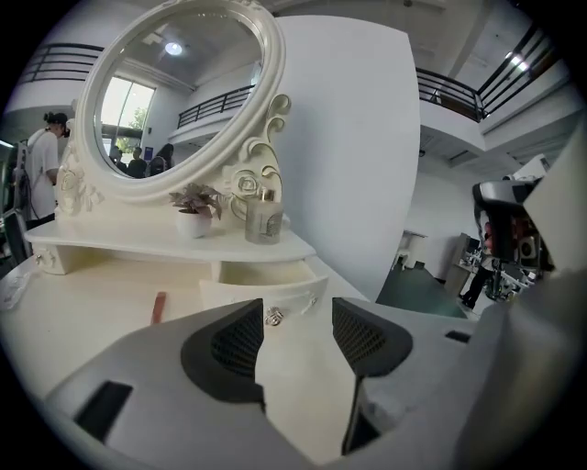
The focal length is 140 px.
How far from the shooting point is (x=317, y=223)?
583 millimetres

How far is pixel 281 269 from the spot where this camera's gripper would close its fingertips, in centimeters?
12.6

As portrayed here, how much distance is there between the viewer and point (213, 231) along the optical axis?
0.248 m

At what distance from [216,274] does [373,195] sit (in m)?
0.545

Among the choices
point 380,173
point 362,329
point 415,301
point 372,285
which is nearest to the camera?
point 362,329

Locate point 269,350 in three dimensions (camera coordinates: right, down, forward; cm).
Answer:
(-3.4, 15.4, 14.8)

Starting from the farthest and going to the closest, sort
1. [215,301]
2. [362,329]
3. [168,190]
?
1. [168,190]
2. [215,301]
3. [362,329]

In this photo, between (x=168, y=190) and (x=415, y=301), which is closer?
(x=168, y=190)

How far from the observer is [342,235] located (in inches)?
21.66

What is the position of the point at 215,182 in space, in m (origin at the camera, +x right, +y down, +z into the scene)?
(-0.164, -0.105, 0.255)

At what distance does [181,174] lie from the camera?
0.690ft

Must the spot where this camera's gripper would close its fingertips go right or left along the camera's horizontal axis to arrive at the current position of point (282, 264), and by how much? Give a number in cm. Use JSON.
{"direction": "left", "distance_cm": 3.0}

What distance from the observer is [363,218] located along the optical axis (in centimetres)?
50.6

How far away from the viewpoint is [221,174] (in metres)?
0.255

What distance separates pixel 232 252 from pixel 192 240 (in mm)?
80

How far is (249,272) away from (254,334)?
0.490ft

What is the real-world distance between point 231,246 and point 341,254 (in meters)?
0.470

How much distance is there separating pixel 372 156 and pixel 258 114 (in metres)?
0.433

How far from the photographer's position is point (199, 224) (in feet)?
0.642

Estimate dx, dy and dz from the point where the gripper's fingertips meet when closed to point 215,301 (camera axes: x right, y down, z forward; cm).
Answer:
(-10.0, 2.7, 2.9)

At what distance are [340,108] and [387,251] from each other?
622 mm

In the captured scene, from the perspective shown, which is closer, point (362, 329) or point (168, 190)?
point (362, 329)

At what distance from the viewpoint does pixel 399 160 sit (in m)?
0.411

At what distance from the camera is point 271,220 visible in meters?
0.227

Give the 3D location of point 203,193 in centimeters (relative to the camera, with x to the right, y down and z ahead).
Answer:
(-15.1, -6.5, 19.9)

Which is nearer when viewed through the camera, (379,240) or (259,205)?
(259,205)

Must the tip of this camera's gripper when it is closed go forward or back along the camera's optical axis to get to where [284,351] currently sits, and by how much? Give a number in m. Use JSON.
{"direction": "forward", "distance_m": 0.041}
